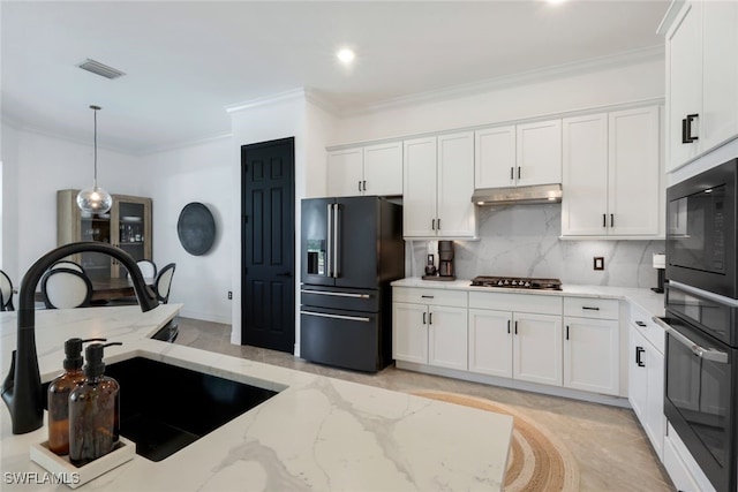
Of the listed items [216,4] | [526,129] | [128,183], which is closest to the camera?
[216,4]

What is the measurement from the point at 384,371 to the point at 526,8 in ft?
10.8

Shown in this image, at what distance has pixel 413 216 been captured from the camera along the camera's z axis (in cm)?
389

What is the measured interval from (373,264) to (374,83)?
1929 millimetres

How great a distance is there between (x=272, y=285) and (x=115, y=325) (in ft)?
8.95

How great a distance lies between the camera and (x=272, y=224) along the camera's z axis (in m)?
4.35

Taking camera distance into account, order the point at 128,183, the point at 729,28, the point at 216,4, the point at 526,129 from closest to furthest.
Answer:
the point at 729,28 → the point at 216,4 → the point at 526,129 → the point at 128,183

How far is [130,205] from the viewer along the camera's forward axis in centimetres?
620

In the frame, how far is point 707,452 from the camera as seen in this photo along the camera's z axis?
1.40 meters

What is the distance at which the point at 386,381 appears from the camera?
11.3 feet

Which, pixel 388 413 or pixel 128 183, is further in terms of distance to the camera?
pixel 128 183

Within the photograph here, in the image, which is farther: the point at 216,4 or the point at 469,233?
the point at 469,233

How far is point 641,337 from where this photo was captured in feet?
7.70

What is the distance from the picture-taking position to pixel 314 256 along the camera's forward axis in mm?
3869

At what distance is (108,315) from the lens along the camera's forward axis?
6.09 feet

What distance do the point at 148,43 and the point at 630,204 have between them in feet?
13.9

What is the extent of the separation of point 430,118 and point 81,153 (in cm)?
549

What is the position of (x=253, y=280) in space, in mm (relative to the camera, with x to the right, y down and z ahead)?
(-1407, 420, 4477)

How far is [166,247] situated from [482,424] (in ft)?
22.4

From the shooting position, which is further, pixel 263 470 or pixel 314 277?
pixel 314 277

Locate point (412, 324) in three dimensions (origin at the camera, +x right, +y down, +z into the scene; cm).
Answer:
(43, 77, 362)

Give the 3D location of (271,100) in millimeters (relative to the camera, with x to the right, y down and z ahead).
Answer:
(-1131, -1687, 4281)

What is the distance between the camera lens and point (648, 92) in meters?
3.27
